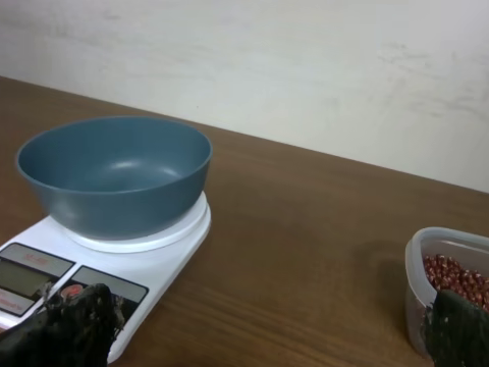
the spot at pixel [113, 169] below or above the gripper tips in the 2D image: above
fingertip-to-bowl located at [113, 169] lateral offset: 7.4 in left
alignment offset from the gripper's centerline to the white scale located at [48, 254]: 8.0 in left and 4.3 in down
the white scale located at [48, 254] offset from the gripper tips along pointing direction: 6.6 in
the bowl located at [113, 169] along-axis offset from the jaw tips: 11.0 in
